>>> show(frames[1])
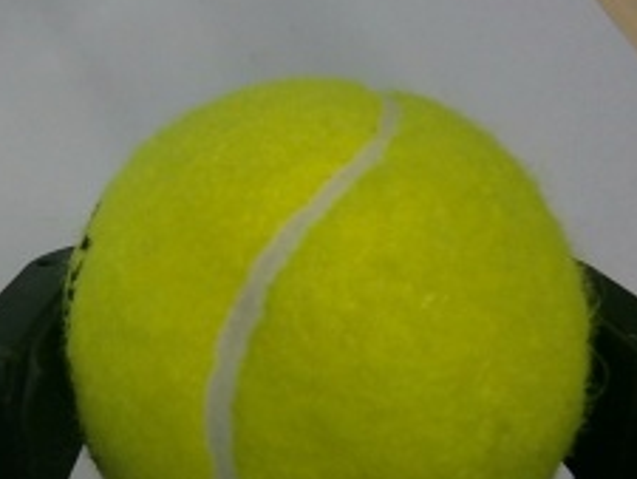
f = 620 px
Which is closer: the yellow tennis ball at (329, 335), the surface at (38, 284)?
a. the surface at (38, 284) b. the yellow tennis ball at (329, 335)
b
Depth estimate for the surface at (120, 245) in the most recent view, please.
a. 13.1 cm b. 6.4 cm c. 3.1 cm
b
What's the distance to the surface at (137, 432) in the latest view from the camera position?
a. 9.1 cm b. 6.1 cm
b
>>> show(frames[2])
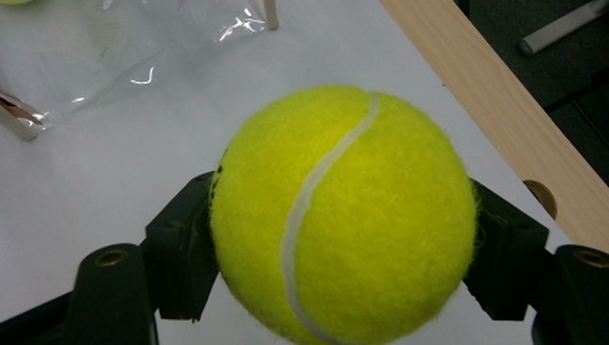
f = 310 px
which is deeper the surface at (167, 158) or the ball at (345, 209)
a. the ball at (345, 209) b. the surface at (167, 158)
b
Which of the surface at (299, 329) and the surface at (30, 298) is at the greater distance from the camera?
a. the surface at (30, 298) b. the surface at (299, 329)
a
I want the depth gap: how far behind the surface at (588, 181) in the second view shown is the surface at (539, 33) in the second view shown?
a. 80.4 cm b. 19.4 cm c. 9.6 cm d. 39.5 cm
a
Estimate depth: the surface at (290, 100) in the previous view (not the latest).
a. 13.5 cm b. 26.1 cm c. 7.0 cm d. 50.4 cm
c
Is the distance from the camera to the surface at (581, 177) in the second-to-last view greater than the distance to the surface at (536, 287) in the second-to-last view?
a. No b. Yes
b
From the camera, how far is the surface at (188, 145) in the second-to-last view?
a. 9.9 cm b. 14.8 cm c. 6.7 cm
c
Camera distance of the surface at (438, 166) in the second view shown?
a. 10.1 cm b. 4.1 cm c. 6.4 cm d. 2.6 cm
c
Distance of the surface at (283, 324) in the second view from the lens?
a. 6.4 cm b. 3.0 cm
a
